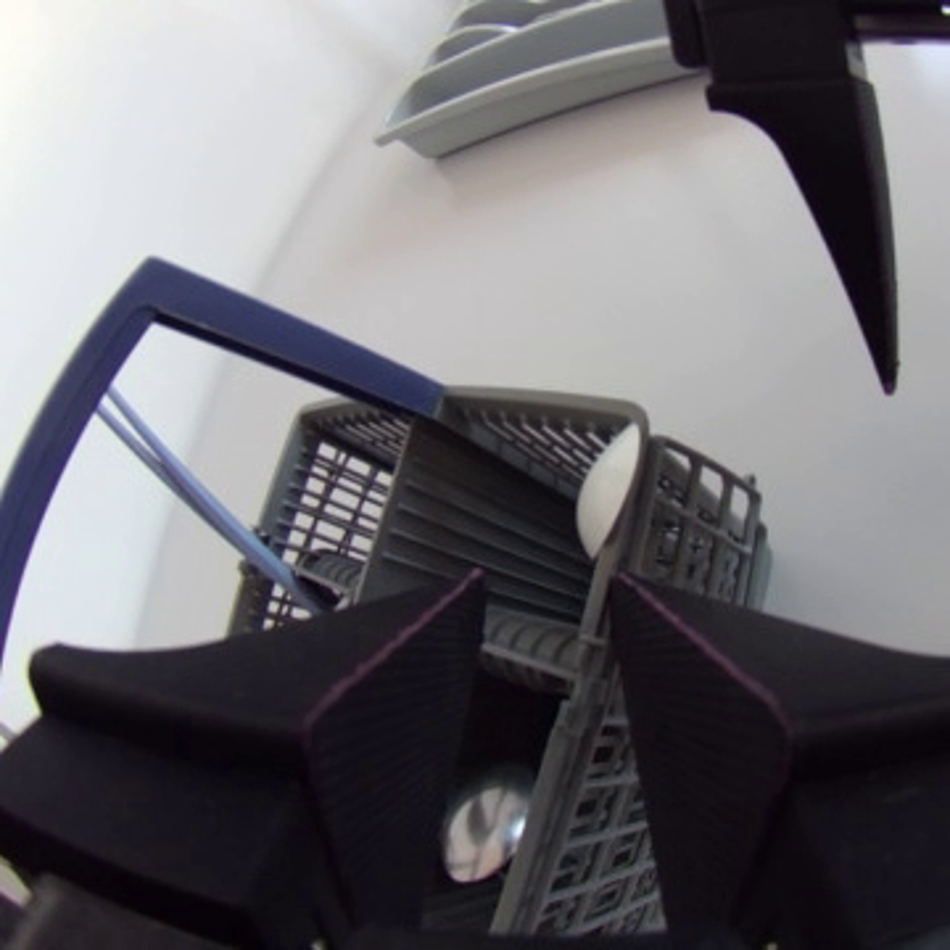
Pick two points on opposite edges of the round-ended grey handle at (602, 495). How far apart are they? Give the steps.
Physical size ~ 2.8 cm
Edges: (581, 544), (635, 424)
Apparent size = sqrt((635 - 581)**2 + (544 - 424)**2) = 132 px
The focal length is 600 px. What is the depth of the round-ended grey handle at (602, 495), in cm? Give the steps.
Distance = focal length * physical size / apparent size = 600 * 2.8 / 132 = 12.7 cm
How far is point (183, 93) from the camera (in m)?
0.56
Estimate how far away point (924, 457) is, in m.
0.19
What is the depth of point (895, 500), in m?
0.19
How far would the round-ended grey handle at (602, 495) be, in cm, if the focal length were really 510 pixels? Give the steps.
Distance = focal length * physical size / apparent size = 510 * 2.8 / 132 = 10.8 cm
